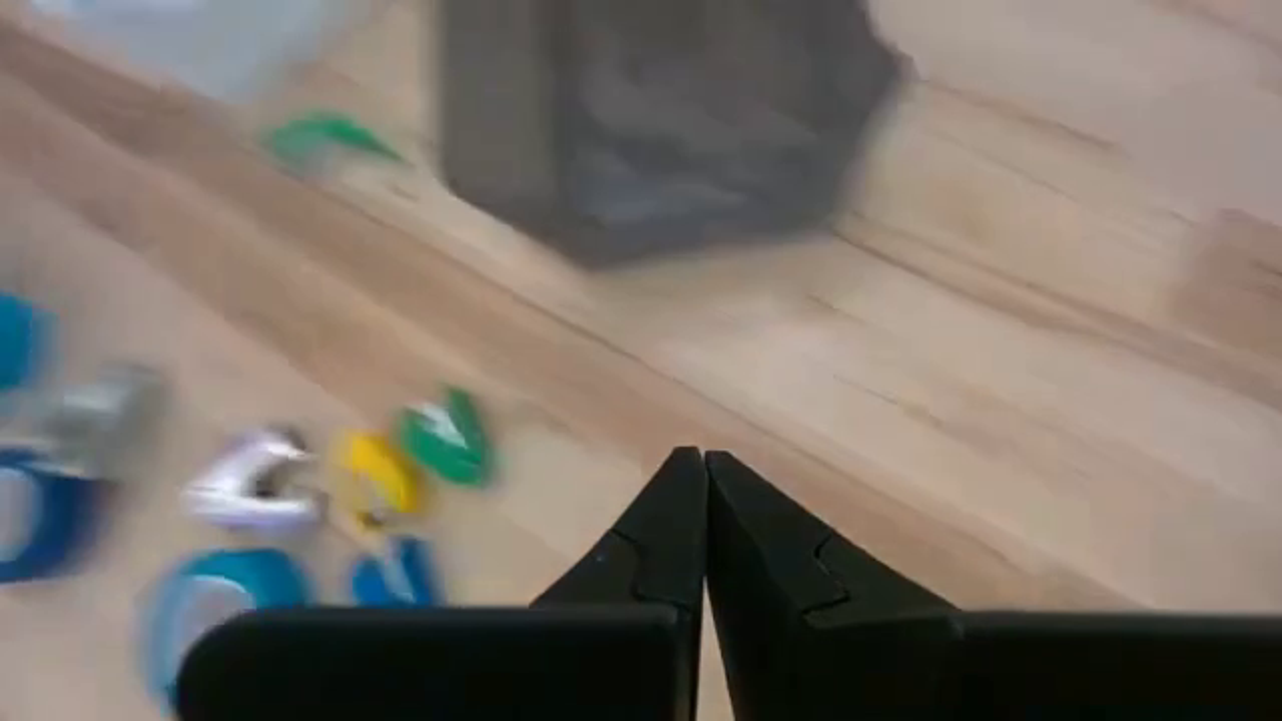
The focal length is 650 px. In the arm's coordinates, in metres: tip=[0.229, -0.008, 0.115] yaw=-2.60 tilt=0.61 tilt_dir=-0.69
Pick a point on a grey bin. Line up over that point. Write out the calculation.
Grey bin: pixel (656, 121)
Spot straight below the gripper: (756, 487)
Error right in the image ≈ -0.037 m
Error up in the image ≈ 0.152 m
Image right, in the arm's axes = (cos(yaw), sin(yaw)) = (cos(-2.60), sin(-2.60)) = (-0.857, -0.516)
Image up, in the arm's axes = (-sin(yaw), cos(yaw)) = (0.516, -0.857)
Move = error right * image right + error up * image up = -0.037 * (-0.857, -0.516) + 0.152 * (0.516, -0.857) = (0.110, -0.111) m
Target = tip + move = (0.229, -0.008) + (0.110, -0.111) = (0.339, -0.119) m
Length of the move = sqrt(0.110^2 + (-0.111)^2) = 0.156 m
Lined up to begin with (within 0.02 m)? 0.156 >= 0.02, so no
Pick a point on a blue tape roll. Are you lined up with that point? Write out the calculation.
Blue tape roll: pixel (233, 581)
Spot straight below the gripper: (756, 487)
Error right in the image ≈ -0.202 m
Error up in the image ≈ -0.036 m
Image right, in the arm's axes = (cos(yaw), sin(yaw)) = (cos(-2.60), sin(-2.60)) = (-0.857, -0.516)
Image up, in the arm's axes = (-sin(yaw), cos(yaw)) = (0.516, -0.857)
Move = error right * image right + error up * image up = -0.202 * (-0.857, -0.516) + (-0.036) * (0.516, -0.857) = (0.155, 0.135) m
Target = tip + move = (0.229, -0.008) + (0.155, 0.135) = (0.384, 0.127) m
Length of the move = sqrt(0.155^2 + 0.135^2) = 0.206 m
Lined up (within 0.02 m)? 0.206 >= 0.02, so no
